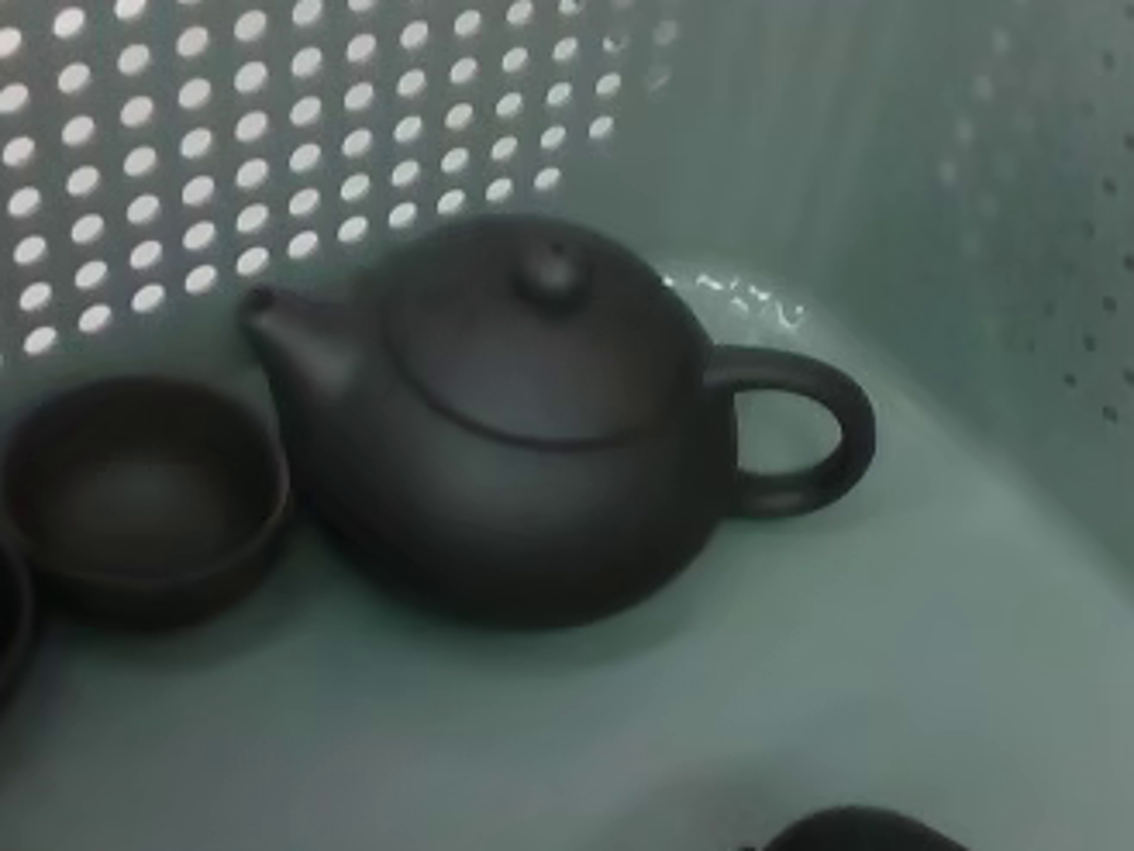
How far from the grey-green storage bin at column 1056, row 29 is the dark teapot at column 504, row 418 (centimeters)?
The direct distance between the dark teapot at column 504, row 418 and the grey-green storage bin at column 1056, row 29 works out to 12.0 cm.
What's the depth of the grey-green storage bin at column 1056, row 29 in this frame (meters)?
The z-distance from the camera to the grey-green storage bin at column 1056, row 29 is 0.367 m.
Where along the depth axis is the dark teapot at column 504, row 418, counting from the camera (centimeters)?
The dark teapot at column 504, row 418 sits 34.1 cm from the camera.
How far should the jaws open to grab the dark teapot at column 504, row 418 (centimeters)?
The physical width of the dark teapot at column 504, row 418 comes out to 8.0 cm.
